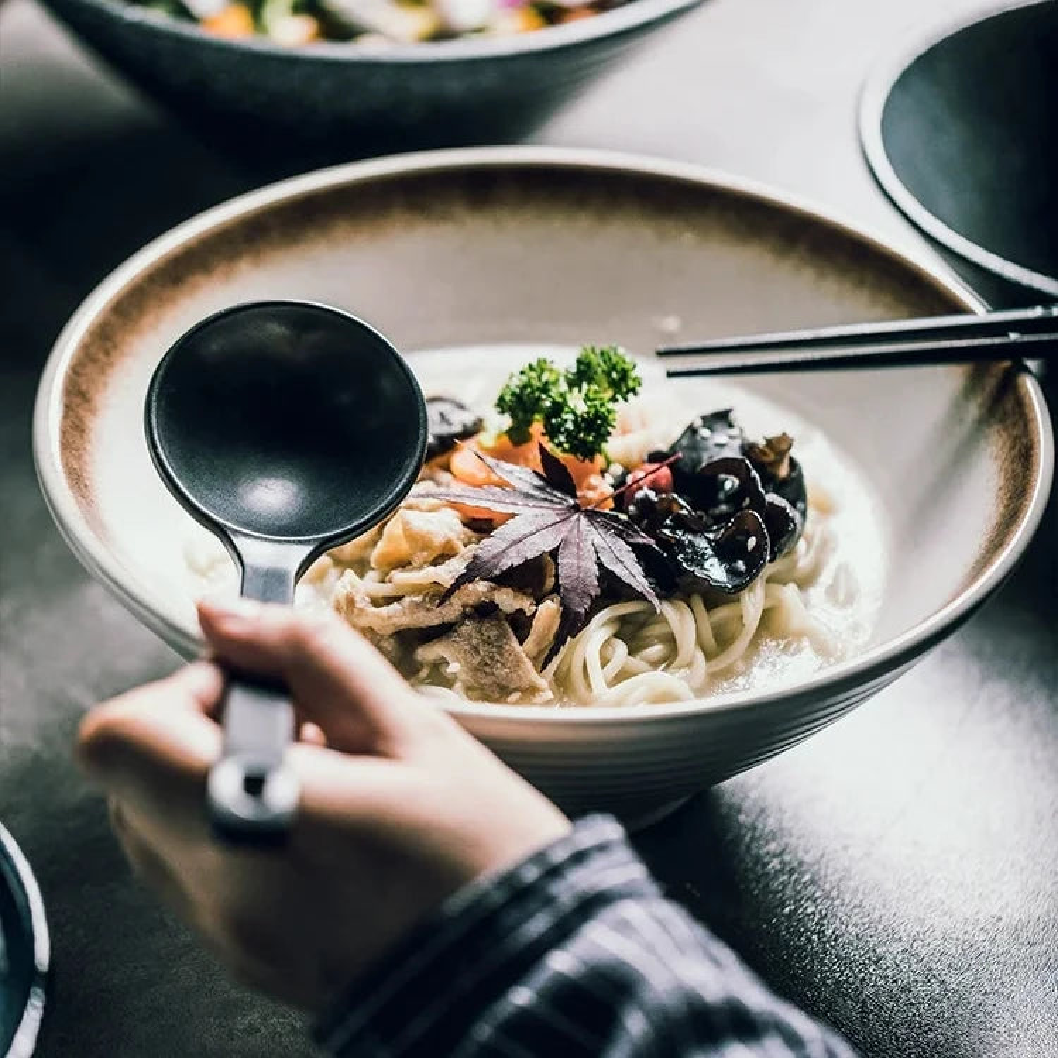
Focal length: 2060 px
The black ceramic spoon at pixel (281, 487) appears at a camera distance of 43.3 centimeters.
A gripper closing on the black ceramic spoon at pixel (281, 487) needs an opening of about 5.3 centimeters.
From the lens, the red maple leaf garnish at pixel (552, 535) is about 44.4 centimeters away.
